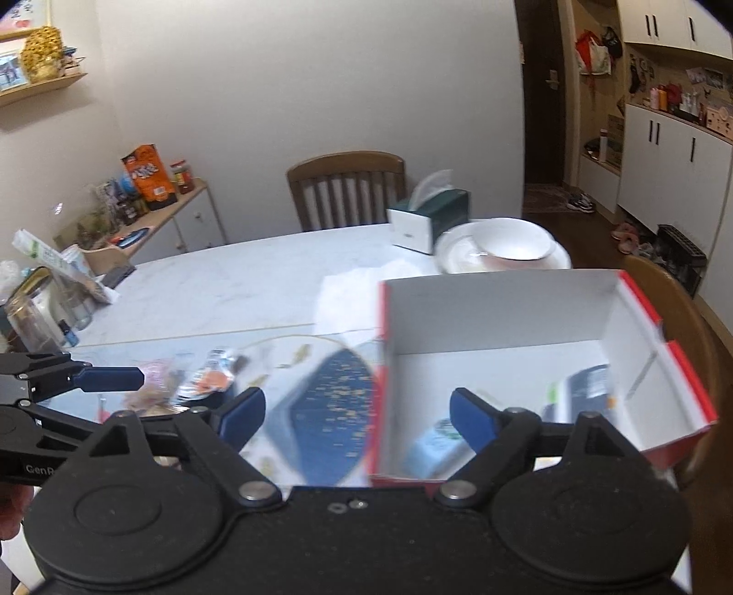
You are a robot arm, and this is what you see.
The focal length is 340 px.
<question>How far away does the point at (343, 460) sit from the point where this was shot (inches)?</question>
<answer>It's about 12.1 in away.</answer>
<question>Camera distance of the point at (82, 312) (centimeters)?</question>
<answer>58.1 cm, roughly.</answer>
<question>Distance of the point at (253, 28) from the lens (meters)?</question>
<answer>Its depth is about 0.849 m.</answer>
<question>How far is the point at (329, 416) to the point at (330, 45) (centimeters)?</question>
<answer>118.1 cm or so.</answer>
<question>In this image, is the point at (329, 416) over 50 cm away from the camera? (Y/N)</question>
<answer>N</answer>
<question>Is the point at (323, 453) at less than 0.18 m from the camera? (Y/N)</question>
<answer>N</answer>
